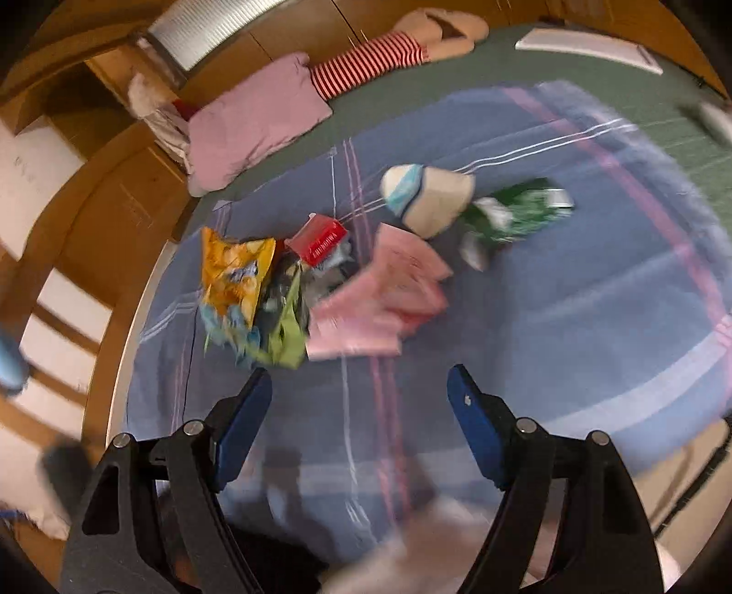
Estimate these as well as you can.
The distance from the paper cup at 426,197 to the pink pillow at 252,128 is 72.9 cm.
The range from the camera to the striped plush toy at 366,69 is 72.6 cm.
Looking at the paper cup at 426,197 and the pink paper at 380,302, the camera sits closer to the pink paper.
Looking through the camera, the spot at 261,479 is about 22.7 cm away.
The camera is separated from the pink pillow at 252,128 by 71.3 cm.
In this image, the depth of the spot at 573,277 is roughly 19.0 cm.
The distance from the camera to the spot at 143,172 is 71.5 cm.
